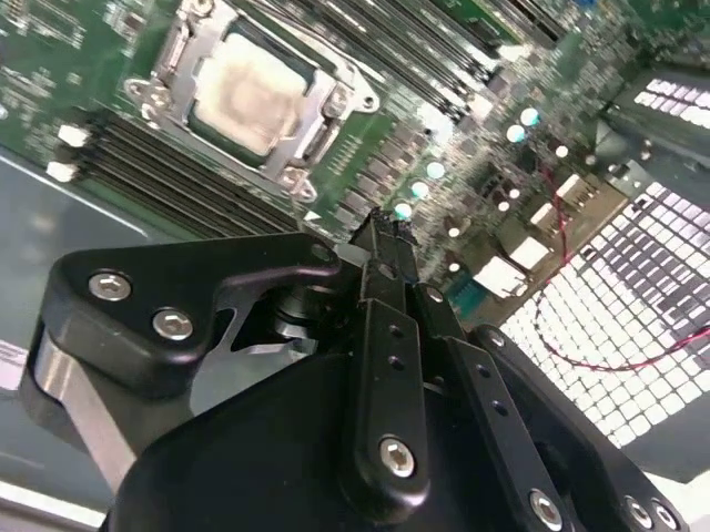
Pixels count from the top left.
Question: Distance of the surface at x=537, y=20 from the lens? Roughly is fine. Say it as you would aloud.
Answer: eighteen centimetres

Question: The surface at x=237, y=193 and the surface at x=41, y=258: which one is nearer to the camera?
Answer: the surface at x=41, y=258

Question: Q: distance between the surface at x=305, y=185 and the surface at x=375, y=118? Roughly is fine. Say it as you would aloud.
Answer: five centimetres

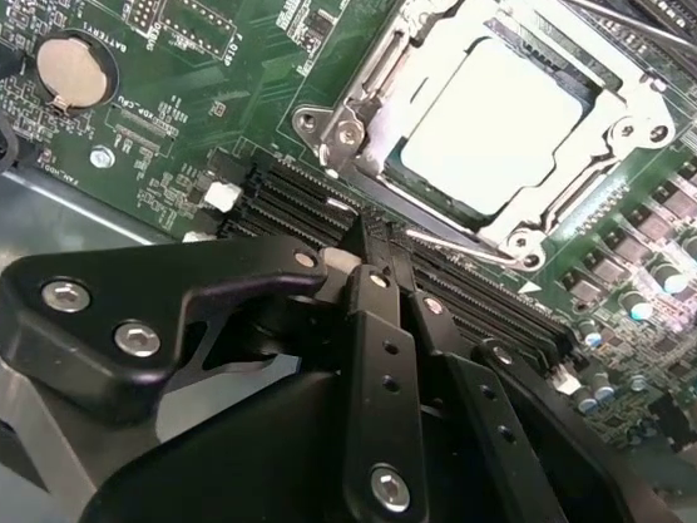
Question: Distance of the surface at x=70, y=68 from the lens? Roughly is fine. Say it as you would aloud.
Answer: fourteen centimetres

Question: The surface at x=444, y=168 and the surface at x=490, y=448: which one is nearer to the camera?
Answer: the surface at x=490, y=448

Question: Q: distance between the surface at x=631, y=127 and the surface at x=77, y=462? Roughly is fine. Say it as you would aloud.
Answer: sixteen centimetres

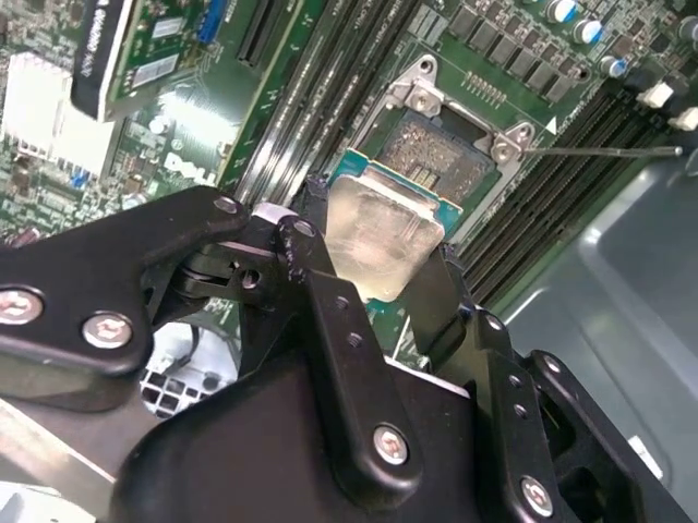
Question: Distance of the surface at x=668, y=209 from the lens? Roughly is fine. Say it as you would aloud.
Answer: nineteen centimetres

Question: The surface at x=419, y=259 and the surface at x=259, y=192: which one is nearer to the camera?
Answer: the surface at x=419, y=259

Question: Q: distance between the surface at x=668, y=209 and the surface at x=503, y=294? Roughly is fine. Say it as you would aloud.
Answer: nine centimetres

